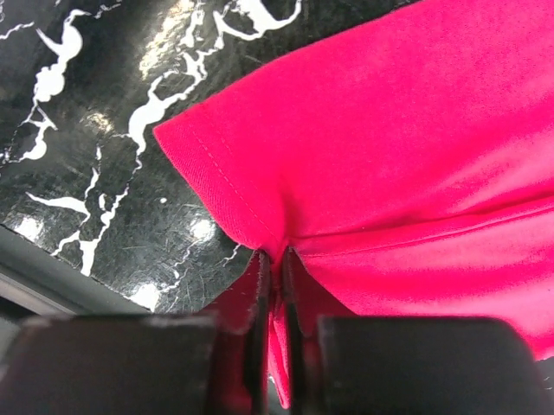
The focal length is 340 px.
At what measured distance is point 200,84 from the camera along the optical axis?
4.81 inches

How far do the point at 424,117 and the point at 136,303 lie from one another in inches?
5.89

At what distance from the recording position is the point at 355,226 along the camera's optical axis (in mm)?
145

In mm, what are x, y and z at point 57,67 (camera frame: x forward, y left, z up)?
(117, 78, 50)

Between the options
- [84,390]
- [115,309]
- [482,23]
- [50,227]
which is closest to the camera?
[84,390]

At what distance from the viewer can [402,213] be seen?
0.14 m

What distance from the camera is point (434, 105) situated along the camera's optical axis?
0.13 metres

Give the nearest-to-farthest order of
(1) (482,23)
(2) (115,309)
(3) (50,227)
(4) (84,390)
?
(4) (84,390) < (1) (482,23) < (3) (50,227) < (2) (115,309)

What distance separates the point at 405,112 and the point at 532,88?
48mm

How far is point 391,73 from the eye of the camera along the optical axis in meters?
0.12

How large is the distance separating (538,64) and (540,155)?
1.35 inches

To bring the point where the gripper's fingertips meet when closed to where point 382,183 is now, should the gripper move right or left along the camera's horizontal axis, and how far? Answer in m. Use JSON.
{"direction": "right", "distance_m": 0.043}

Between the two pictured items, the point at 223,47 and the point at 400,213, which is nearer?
the point at 223,47

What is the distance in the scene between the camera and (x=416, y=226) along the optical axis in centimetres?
14.4

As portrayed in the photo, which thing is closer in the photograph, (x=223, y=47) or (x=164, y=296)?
(x=223, y=47)

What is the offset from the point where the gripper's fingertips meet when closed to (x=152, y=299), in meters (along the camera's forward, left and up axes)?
(0.009, 0.058, -0.022)

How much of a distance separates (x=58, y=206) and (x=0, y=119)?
1.44 inches

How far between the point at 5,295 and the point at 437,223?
0.20m

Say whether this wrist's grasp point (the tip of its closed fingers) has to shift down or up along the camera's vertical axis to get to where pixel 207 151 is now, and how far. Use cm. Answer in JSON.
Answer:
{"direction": "up", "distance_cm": 4.2}

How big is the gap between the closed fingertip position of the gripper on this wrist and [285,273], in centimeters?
3.1

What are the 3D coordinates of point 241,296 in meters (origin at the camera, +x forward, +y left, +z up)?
(0.093, 0.011, -0.023)

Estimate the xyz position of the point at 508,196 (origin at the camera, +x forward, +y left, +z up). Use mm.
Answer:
(141, -96, 6)

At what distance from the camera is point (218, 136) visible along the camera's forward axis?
0.12 metres

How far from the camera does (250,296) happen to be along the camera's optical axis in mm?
93

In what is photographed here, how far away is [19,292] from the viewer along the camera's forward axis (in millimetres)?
153

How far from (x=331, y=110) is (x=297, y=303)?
0.07 m

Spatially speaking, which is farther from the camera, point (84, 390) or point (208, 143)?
point (208, 143)
